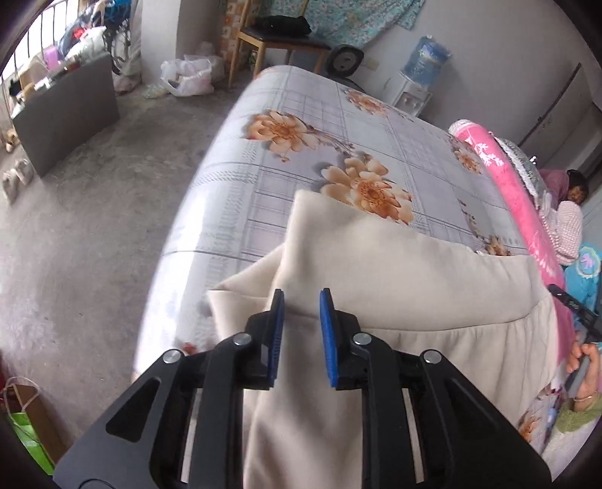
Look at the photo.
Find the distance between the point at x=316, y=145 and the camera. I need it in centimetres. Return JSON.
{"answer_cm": 25.6}
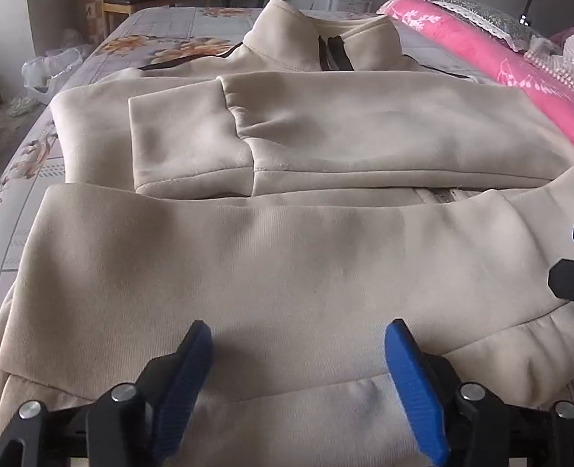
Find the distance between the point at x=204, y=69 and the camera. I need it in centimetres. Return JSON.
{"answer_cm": 29.4}
